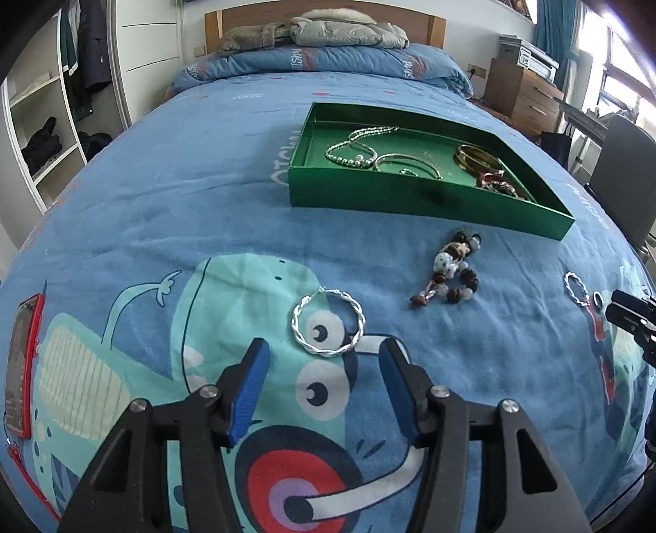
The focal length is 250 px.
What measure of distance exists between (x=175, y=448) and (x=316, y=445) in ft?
0.251

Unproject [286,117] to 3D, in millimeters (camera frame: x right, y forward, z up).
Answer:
(-61, 343, 254)

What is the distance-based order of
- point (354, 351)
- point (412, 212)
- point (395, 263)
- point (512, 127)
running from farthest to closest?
1. point (512, 127)
2. point (412, 212)
3. point (395, 263)
4. point (354, 351)

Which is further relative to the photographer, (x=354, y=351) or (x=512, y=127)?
(x=512, y=127)

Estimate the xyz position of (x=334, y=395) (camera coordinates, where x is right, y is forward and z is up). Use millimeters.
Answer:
(5, 115, -59)

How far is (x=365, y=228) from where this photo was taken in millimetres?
180

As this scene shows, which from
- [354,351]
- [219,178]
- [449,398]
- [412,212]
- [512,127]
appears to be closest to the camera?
[449,398]

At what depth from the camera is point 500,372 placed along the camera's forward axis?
0.117m

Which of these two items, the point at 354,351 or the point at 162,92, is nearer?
the point at 354,351

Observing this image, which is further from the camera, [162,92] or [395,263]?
[162,92]

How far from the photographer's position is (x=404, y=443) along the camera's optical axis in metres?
0.101

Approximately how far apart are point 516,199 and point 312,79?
0.834 meters

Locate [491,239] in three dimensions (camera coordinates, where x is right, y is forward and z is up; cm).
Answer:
(14.2, 17.9, 3.2)

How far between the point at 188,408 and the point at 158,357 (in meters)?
0.080

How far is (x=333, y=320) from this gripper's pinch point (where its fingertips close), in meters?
0.014

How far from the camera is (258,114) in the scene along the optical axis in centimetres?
36.5

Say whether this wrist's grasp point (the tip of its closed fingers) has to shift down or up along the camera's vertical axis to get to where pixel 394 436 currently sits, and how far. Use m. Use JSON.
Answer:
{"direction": "down", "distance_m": 0.045}

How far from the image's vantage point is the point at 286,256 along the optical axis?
0.533 ft

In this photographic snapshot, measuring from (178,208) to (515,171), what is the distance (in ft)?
1.379

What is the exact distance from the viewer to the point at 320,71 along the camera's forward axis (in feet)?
2.901

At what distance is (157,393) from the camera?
0.109m

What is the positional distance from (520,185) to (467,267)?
0.737ft

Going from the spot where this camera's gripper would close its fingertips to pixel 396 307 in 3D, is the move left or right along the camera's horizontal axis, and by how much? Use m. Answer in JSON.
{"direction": "right", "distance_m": 0.043}

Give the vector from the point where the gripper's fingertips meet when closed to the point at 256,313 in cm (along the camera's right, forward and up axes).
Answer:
(-3.8, 0.8, 1.4)

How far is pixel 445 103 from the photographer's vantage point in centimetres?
59.4

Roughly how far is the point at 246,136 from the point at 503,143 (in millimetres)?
383

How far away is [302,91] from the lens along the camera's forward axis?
503 mm
